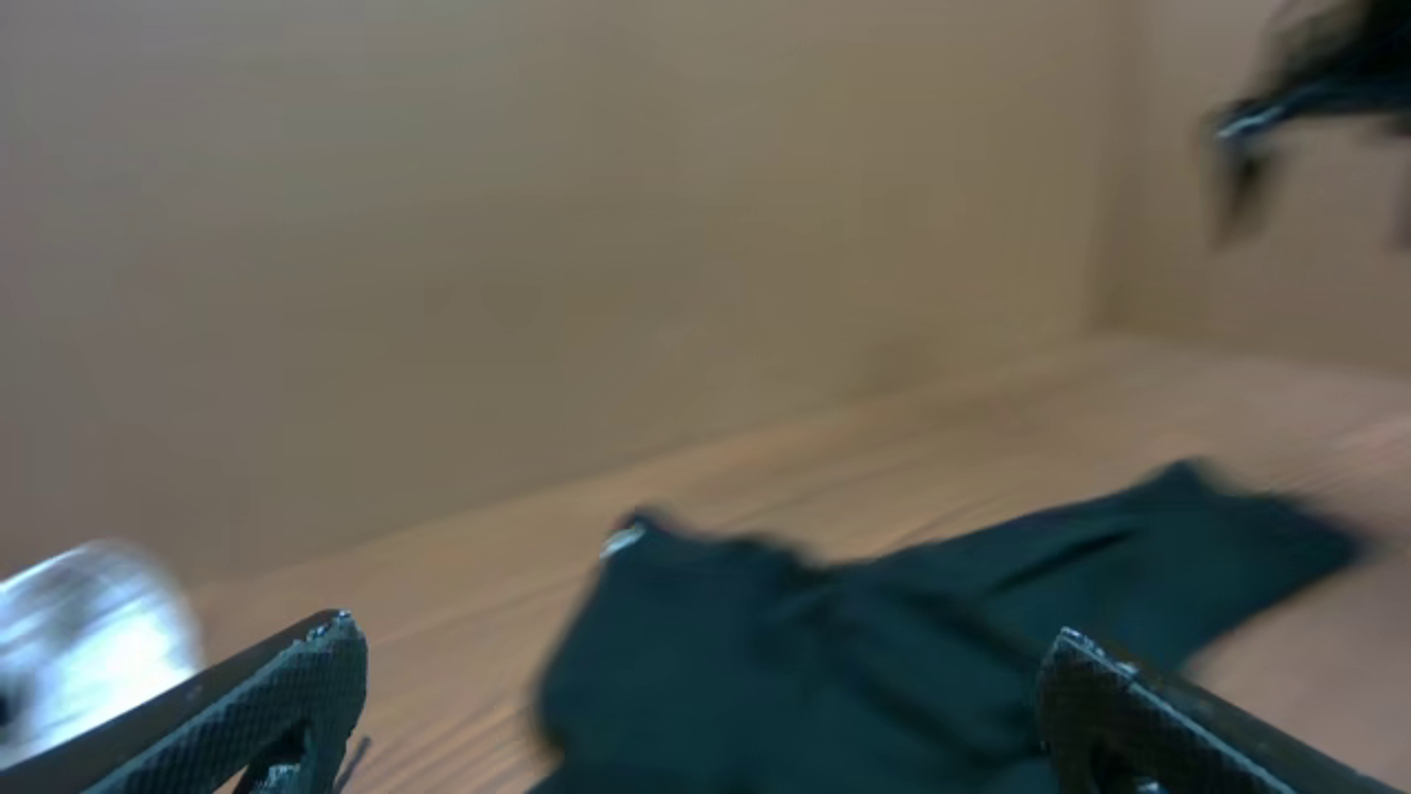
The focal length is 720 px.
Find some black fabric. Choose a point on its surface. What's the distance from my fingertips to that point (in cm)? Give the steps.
Where the fingertips would meet: at (702, 652), depth: about 9.5 cm
Black fabric: at (761, 673), depth: about 40.0 cm
Forward = object depth - fingertip depth = 40.0 - 9.5 = 30.5 cm
Right of the fingertips: about 3.0 cm
Down from the fingertips: about 12.0 cm
Distance = sqrt(forward^2 + right^2 + down^2) = sqrt(30.5^2 + 3.0^2 + 12.0^2) = 32.9 cm
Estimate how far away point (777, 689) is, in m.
0.388
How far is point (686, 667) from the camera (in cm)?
40.9
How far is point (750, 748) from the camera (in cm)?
35.1
